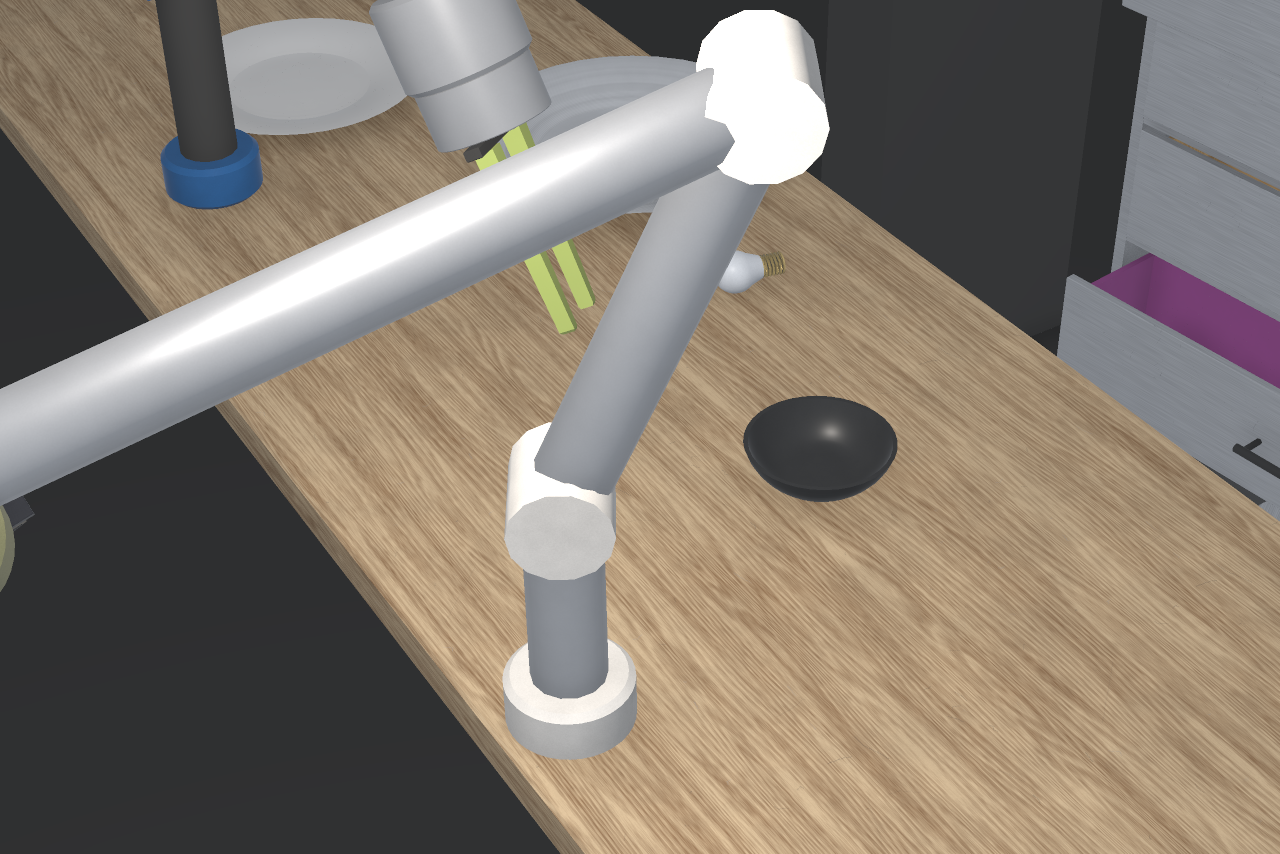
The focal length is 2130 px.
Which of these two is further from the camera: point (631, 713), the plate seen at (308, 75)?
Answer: the plate seen at (308, 75)
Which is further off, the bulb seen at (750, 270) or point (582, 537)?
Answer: the bulb seen at (750, 270)
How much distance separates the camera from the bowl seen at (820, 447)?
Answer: 1.38 meters
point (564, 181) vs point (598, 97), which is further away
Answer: point (598, 97)
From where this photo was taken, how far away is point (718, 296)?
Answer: 1.52 meters
